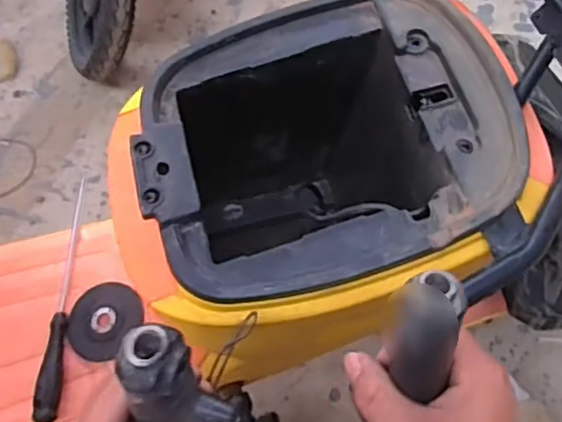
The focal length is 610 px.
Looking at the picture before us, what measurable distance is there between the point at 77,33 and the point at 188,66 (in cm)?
94.5

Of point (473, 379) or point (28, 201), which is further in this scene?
point (28, 201)

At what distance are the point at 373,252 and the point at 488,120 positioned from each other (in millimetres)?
146

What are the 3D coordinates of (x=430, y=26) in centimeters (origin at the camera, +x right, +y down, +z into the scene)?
(13.6, -16.7, 51.6)

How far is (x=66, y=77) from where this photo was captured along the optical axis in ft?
4.500

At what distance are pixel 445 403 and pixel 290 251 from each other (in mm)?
164

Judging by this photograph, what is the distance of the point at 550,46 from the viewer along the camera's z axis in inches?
18.53

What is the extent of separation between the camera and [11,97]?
1371 mm

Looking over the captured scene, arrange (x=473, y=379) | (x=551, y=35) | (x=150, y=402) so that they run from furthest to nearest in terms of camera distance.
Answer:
(x=551, y=35)
(x=473, y=379)
(x=150, y=402)

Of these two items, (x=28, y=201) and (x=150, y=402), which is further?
(x=28, y=201)

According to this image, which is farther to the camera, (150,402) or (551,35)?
(551,35)

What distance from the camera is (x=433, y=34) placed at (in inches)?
20.23

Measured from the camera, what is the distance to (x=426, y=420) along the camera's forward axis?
1.170 ft

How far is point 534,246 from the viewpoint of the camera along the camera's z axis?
0.447 metres

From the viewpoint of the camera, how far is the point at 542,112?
1.768ft

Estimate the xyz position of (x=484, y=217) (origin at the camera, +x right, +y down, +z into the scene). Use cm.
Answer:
(15.2, 0.2, 44.8)

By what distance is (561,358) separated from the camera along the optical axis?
3.295 feet

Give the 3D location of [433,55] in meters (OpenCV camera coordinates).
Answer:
(0.138, -0.141, 0.521)

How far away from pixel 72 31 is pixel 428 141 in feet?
3.655

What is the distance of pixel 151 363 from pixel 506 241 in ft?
0.907

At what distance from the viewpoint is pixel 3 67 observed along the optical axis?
1416 millimetres

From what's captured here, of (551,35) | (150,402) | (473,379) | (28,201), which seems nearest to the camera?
(150,402)

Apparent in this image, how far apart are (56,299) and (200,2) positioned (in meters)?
0.960
